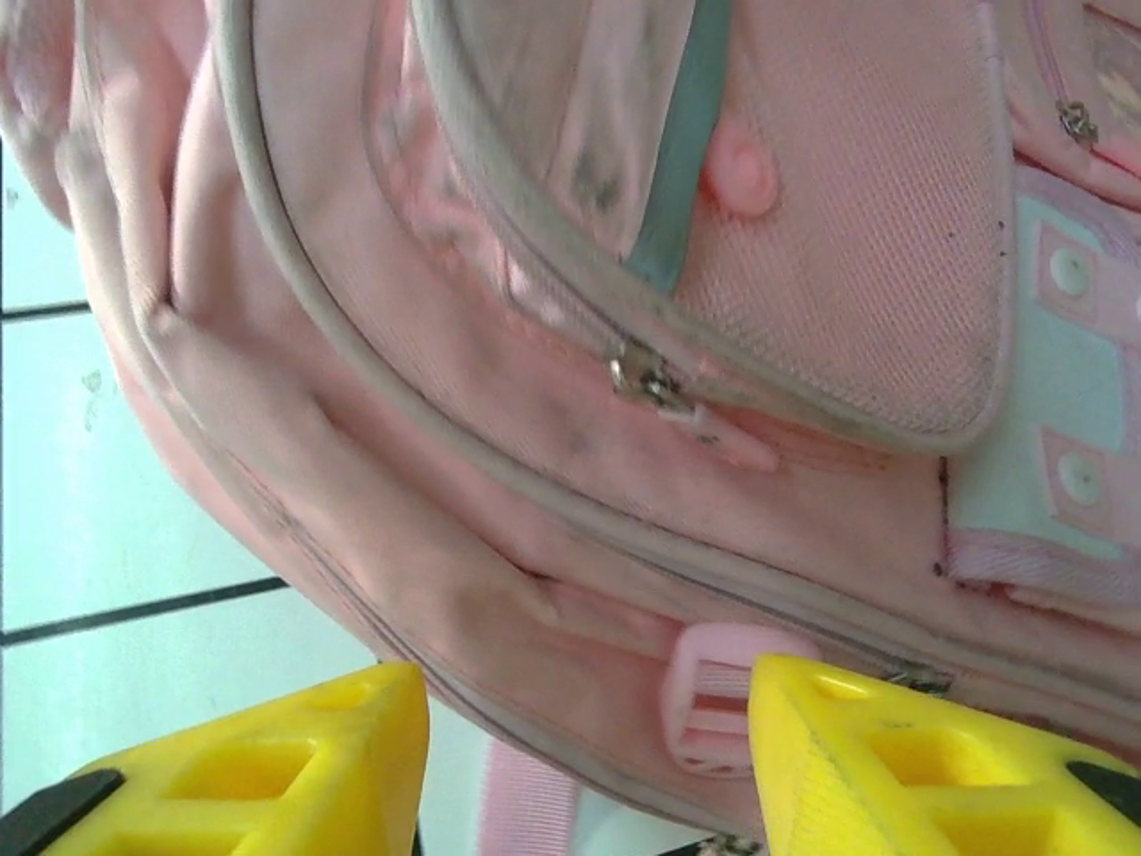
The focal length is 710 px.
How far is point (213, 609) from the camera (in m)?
0.198
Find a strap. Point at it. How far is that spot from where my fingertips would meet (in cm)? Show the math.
Where the fingertips would meet: pixel (585, 695), depth ≈ 9.3 cm
Strap: pixel (528, 812), depth ≈ 19.4 cm
Forward = object depth - fingertip depth = 19.4 - 9.3 = 10.1 cm
Right of the fingertips ≈ -1.4 cm
Down from the fingertips ≈ 7.0 cm
Distance = √(forward² + right² + down²) = √(10.1² + (-1.4)² + 7.0²) = 12.4 cm
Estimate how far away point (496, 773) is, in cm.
19.6
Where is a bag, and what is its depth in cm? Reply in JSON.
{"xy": [466, 477], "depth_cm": 12.6}
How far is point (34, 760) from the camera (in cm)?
18.0
